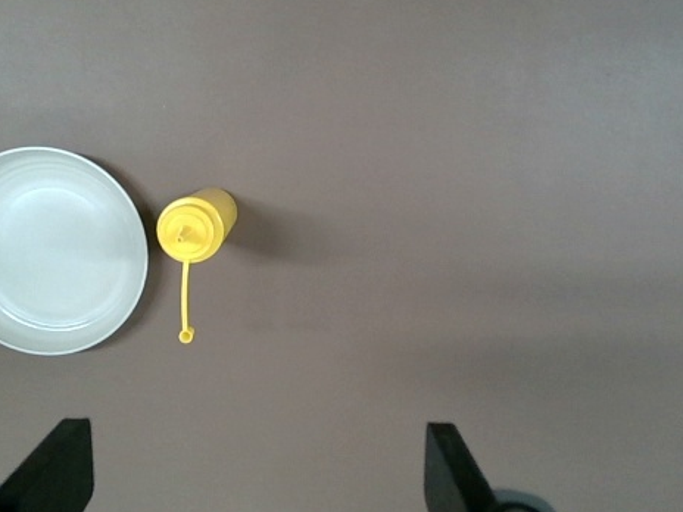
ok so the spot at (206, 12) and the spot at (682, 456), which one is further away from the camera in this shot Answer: Comparing how far the spot at (206, 12) and the spot at (682, 456) are from the camera, the farther is the spot at (682, 456).
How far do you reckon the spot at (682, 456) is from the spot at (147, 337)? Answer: The estimated distance from the spot at (147, 337) to the spot at (682, 456) is 55.1 cm.
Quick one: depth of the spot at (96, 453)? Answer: Along the camera's viewing axis, the spot at (96, 453) is 57.5 cm out.
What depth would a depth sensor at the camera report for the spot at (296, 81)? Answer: The distance from the camera to the spot at (296, 81) is 51.8 cm.
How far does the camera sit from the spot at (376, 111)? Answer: Along the camera's viewing axis, the spot at (376, 111) is 52.7 cm out.
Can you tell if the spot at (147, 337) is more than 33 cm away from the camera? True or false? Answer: true
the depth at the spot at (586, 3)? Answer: The z-distance from the camera to the spot at (586, 3) is 52.1 cm.
